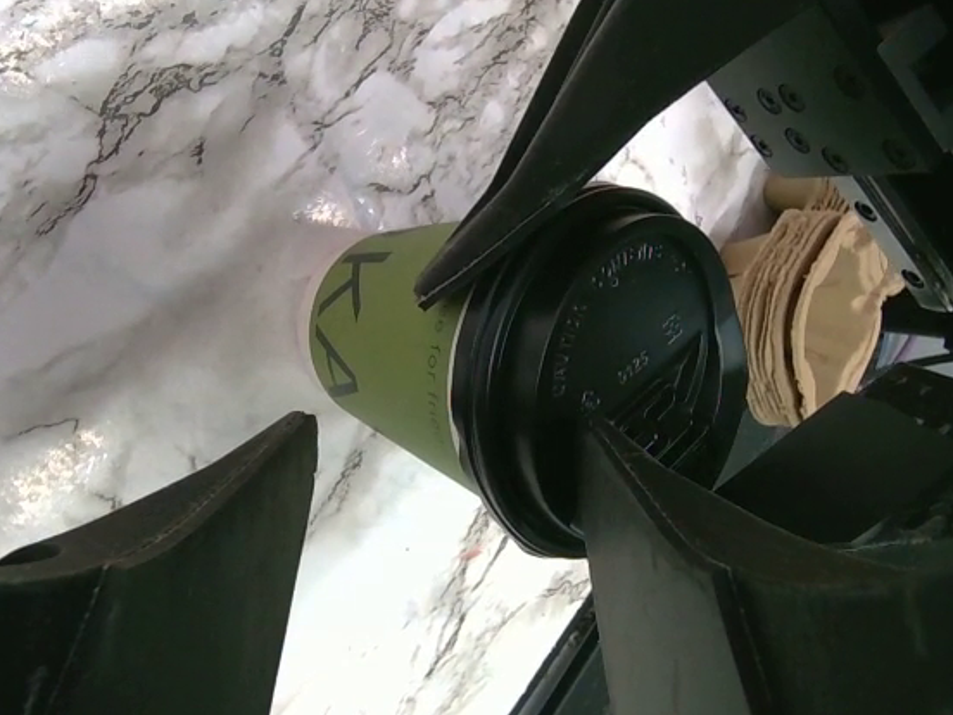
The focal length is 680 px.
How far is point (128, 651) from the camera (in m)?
0.07
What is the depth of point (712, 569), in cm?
6.6
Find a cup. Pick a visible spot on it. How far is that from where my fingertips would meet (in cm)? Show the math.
Where the fingertips would meet: at (441, 428), depth: about 14.9 cm
Cup: at (606, 318), depth: about 14.5 cm
Ahead = object depth - fingertip depth = 14.5 - 14.9 = -0.4 cm
Right of the fingertips: about 3.6 cm
Down from the fingertips: about -2.4 cm
Distance = sqrt(ahead^2 + right^2 + down^2) = sqrt((-0.4)^2 + 3.6^2 + (-2.4)^2) = 4.3 cm
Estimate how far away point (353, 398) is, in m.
0.19
